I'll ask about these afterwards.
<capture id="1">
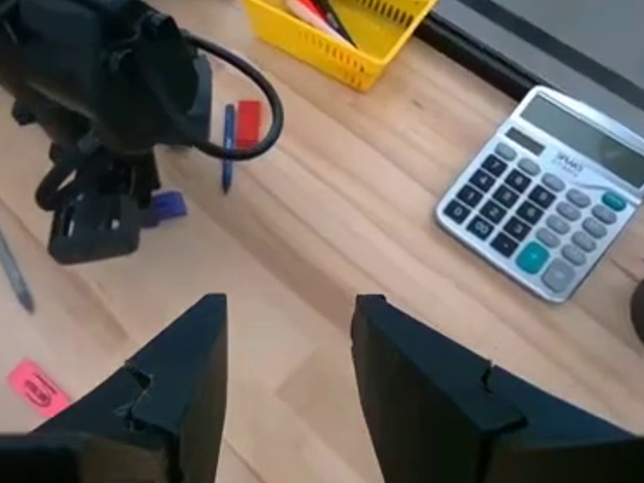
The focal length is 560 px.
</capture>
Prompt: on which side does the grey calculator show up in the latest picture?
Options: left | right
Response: right

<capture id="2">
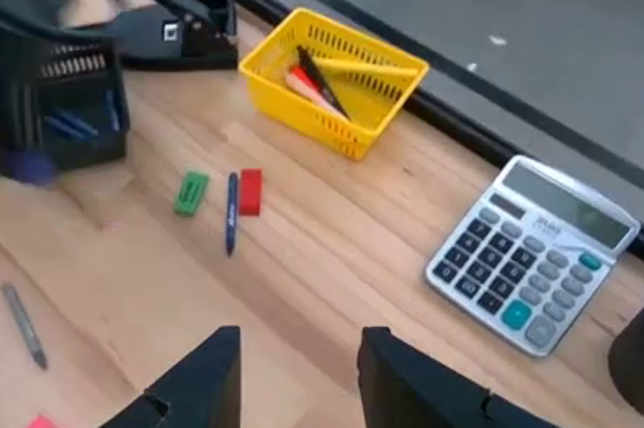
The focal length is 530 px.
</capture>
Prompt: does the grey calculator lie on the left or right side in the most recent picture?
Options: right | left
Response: right

